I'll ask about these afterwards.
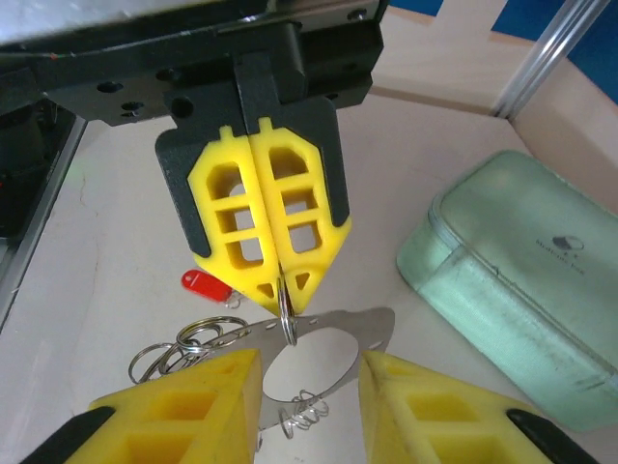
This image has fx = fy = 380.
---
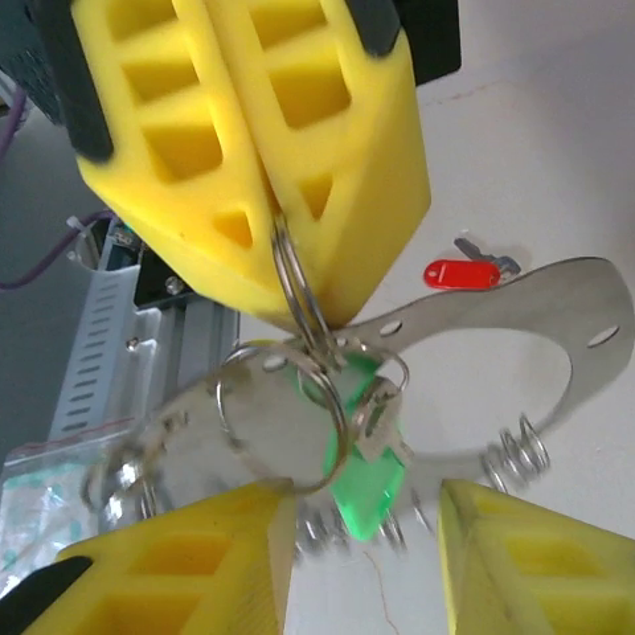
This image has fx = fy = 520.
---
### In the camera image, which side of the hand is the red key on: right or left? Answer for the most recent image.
right

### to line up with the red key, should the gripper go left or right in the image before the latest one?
left

